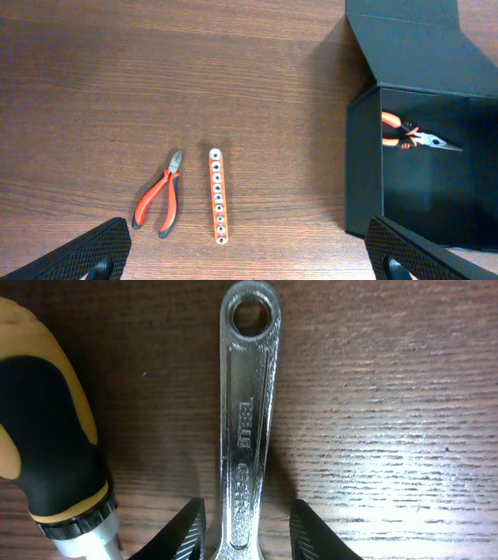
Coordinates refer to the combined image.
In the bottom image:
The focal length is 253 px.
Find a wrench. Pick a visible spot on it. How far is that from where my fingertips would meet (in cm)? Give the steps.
Where the fingertips would meet: pixel (246, 511), depth ≈ 9.5 cm
Wrench: pixel (249, 396), depth ≈ 8.3 cm
Ahead = object depth - fingertip depth = 8.3 - 9.5 = -1.2 cm
Right of the fingertips ≈ 0.1 cm
Down from the fingertips ≈ -4.2 cm
Total distance = √(ahead² + right² + down²) = √((-1.2)² + 0.1² + (-4.2)²) = 4.4 cm
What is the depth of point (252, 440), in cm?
8.9
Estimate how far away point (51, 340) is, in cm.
7.4
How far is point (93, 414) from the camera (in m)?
0.095
